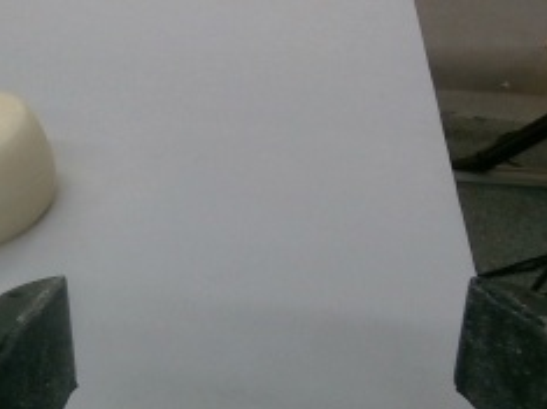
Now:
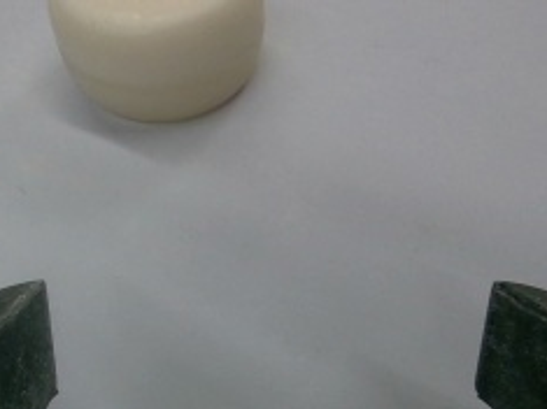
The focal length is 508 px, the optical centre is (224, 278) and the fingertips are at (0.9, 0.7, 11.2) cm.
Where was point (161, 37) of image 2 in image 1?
out of view
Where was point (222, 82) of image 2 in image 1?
[27, 201]
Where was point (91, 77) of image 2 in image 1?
out of view
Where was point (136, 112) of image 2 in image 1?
out of view
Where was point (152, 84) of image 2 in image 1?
out of view
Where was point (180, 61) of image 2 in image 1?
out of view
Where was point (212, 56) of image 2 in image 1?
[8, 184]
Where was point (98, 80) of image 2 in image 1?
out of view
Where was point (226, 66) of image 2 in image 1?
[26, 188]
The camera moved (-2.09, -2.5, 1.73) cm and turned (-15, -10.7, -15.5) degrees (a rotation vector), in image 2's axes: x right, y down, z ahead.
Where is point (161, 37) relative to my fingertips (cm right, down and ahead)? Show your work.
Same point in image 1: out of view, so can't triangulate
Depth by eye ≈ 13.8 cm
Right of the camera = (x − centre x) × depth / focal length = (161 − 224) × 13.8 / 508 = -1.7 cm
Down from the camera = (y − centre y) × depth / focal length = (37 − 278) × 13.8 / 508 = -6.5 cm
Offset = (right, down, depth) − fingertips = (-1.7, -6.5, 13.8) − (0.9, 0.7, 11.2) = (-2.6, -7.2, 2.6) cm
Between the fingers? no
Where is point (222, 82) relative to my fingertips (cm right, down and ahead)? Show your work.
Same point in image 1: (27, 201)
Lens distortion: small
With the camera's turn undone = (27, 201) rotated by (15, 10.7, 15.5) degrees = (163, 24)
Disparity in x = 163 − 222 = -59 px
Pixels from centre = 163 − 224 = -61 px
Depth = (focal length × move right − pixels from centre × move ahead) / disparity = (508 × (-2.09) − (-61) × 1.73) / (-59) = (-1061.72 − (-105.53)) / (-59) = -956.19 / (-59) = 16.2 cm
Right of the camera = (x − centre x) × depth / focal length = (222 − 224) × 16.2 / 508 = -0.1 cm
Down from the camera = (y − centre y) × depth / focal length = (82 − 278) × 16.2 / 508 = -6.3 cm
Offset = (right, down, depth) − fingertips = (-0.1, -6.3, 16.2) − (0.9, 0.7, 11.2) = (-1.0, -7.0, 5.0) cm
Between the fingers? no
